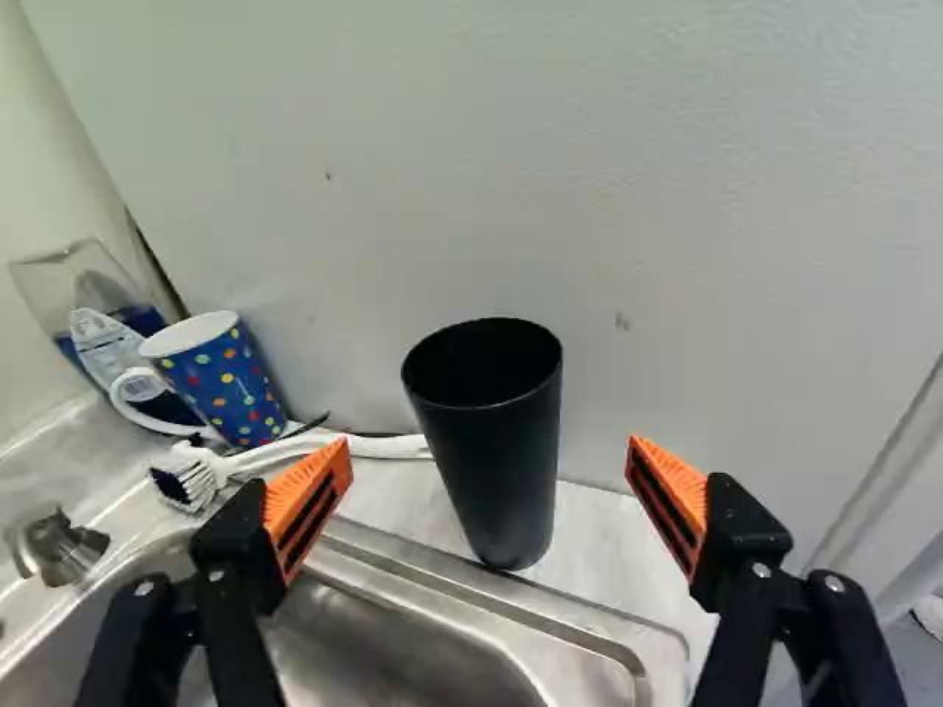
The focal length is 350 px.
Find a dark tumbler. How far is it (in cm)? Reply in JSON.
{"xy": [482, 379], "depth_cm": 23.9}
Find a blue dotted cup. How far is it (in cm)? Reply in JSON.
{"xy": [204, 357], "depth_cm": 33.0}
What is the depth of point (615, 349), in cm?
22.9
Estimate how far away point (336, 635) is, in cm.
28.6
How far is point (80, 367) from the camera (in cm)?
34.5
